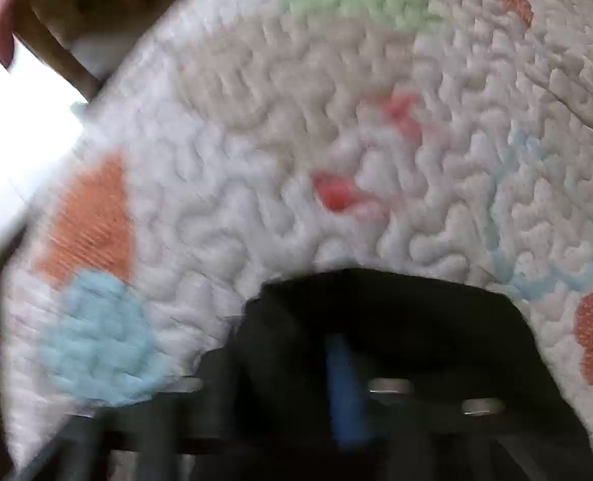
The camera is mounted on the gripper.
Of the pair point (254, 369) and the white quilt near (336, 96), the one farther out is the white quilt near (336, 96).
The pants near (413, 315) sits twelve centimetres from the camera.
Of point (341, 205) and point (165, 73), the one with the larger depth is point (165, 73).
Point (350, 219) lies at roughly thirteen centimetres from the camera.
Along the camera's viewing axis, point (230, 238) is fourteen centimetres out.
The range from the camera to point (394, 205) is thirteen centimetres.
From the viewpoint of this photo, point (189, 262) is fourteen centimetres away.
